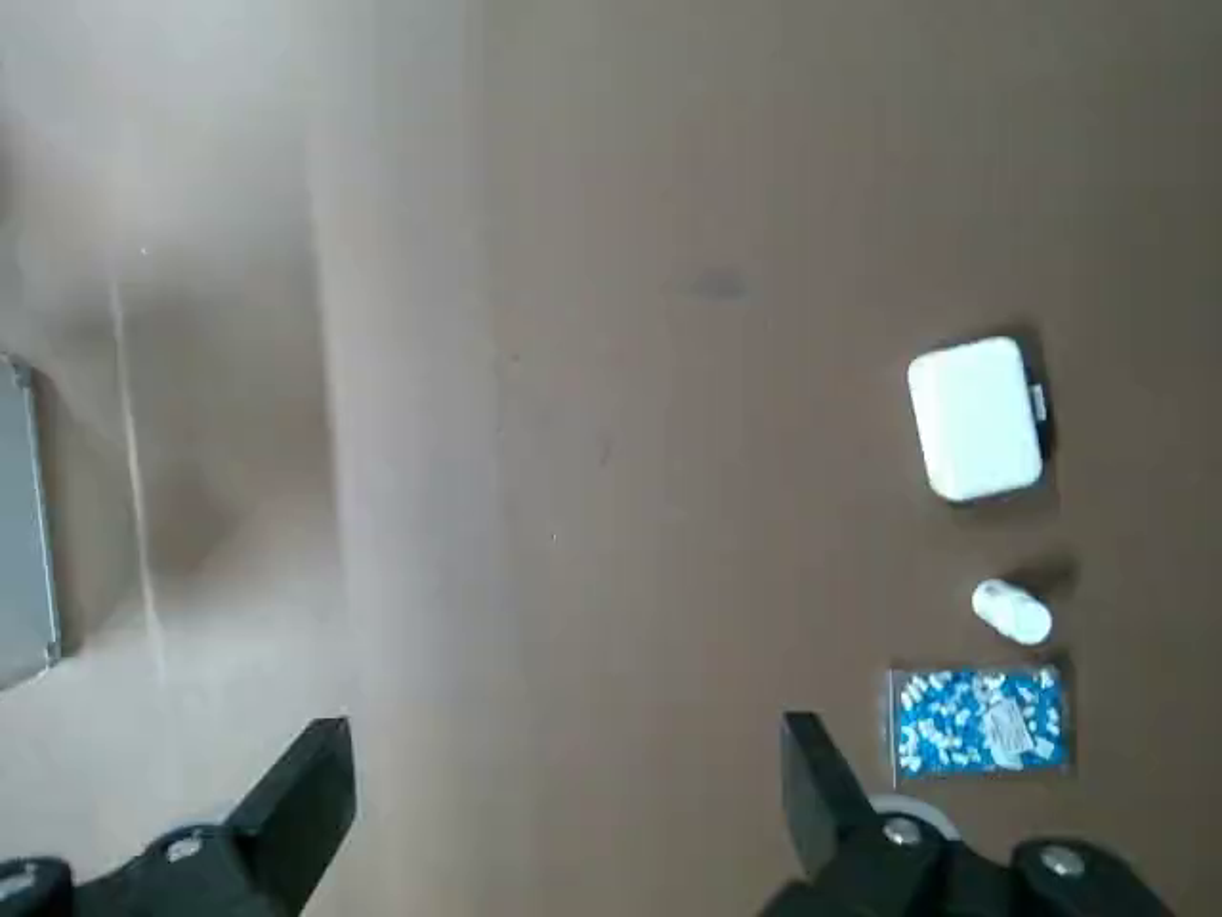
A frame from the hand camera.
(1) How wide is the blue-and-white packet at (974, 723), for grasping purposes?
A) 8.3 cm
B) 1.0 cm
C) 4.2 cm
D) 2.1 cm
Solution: A
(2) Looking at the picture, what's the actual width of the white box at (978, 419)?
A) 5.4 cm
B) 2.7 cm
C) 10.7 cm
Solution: C
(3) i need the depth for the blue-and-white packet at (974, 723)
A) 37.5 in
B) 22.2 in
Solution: B
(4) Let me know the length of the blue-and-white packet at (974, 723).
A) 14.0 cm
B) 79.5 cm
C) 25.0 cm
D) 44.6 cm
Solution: A
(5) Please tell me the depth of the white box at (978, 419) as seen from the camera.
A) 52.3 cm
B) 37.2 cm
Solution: A
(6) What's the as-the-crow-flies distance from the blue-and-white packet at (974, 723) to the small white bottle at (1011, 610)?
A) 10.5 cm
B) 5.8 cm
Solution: A
